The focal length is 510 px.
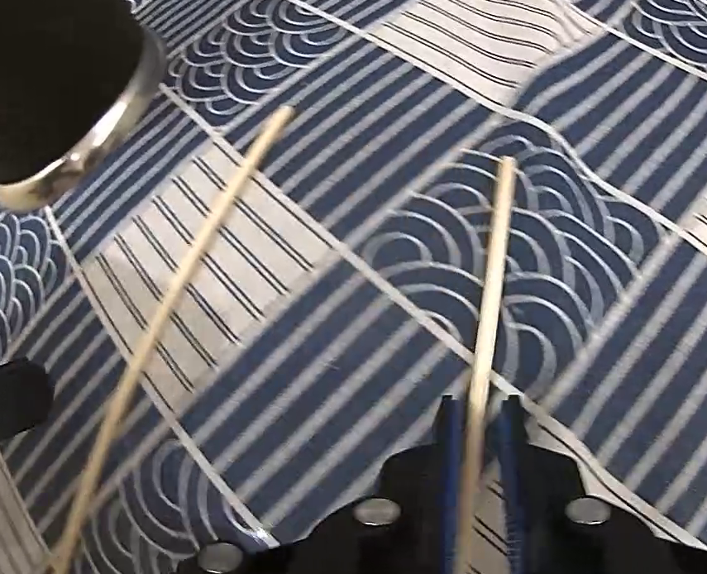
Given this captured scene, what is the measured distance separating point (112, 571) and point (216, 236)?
115 mm

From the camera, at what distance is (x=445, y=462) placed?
0.090 m

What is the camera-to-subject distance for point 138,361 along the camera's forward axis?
155 mm

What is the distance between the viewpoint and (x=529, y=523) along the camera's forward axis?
0.074 meters

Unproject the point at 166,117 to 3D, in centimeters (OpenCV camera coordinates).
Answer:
(-8.3, -7.0, 20.0)

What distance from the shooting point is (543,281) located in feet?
0.448

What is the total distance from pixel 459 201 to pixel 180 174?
10.5 centimetres

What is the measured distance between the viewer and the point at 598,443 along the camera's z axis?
115 millimetres

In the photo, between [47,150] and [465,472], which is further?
[47,150]

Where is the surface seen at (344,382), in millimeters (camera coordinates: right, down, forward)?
(-3, 26, 138)

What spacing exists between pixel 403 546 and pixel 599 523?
0.031 m

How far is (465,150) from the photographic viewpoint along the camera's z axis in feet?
0.527

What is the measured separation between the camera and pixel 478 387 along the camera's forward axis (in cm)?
12.9

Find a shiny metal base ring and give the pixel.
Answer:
[102,136]

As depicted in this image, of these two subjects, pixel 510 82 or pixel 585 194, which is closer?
pixel 585 194

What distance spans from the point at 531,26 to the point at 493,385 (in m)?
0.147

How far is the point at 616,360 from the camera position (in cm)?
12.3

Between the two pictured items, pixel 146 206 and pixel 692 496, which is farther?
pixel 146 206
